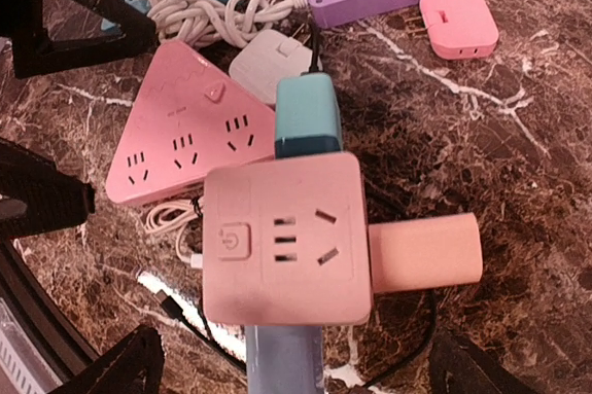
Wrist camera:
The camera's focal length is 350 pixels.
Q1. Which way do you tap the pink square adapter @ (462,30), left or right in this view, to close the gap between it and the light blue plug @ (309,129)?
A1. left

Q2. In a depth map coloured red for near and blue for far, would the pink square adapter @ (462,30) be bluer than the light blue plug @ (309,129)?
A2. yes

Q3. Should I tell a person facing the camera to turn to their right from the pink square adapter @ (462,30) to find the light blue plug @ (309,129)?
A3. yes

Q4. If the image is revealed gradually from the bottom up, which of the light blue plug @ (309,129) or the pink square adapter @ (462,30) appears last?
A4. the pink square adapter

